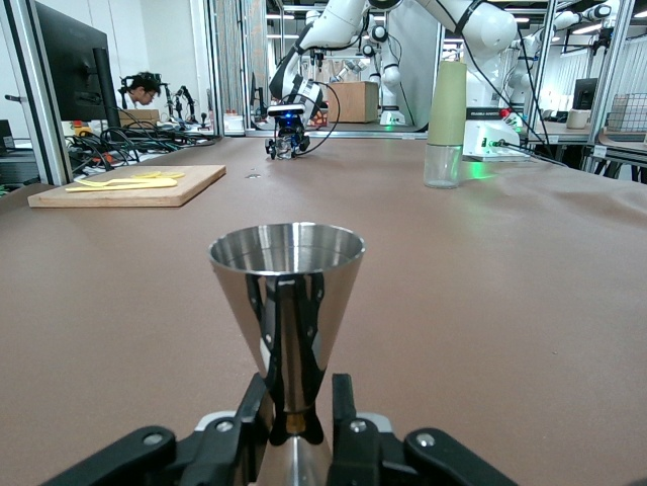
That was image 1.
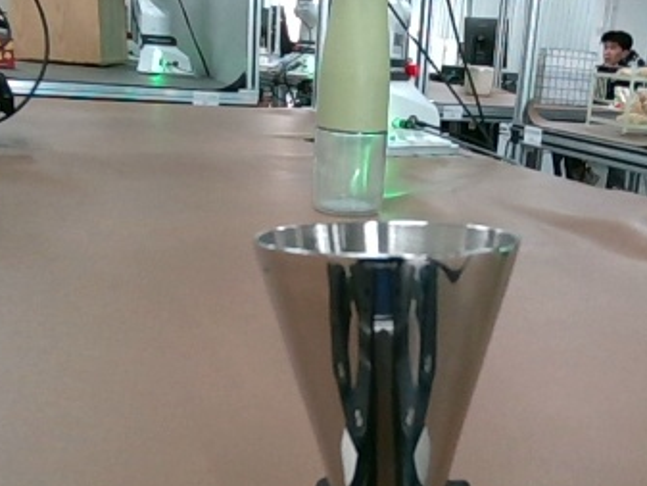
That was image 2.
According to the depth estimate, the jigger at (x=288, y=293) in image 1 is 0.101 metres from the camera.
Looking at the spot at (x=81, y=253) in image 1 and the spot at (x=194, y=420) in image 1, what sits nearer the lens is the spot at (x=194, y=420) in image 1.
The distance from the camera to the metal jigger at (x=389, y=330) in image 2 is 0.107 metres.
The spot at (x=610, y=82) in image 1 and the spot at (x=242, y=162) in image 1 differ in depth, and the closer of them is the spot at (x=242, y=162) in image 1.
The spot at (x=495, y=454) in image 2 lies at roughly 0.307 metres from the camera.
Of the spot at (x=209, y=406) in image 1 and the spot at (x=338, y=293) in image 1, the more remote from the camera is the spot at (x=209, y=406) in image 1.
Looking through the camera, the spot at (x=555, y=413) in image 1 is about 0.209 metres away.
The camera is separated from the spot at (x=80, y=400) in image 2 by 0.348 metres.
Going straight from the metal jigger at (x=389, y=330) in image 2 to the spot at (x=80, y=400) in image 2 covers 0.274 metres.
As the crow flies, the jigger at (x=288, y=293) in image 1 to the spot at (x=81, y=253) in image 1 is 0.420 metres.
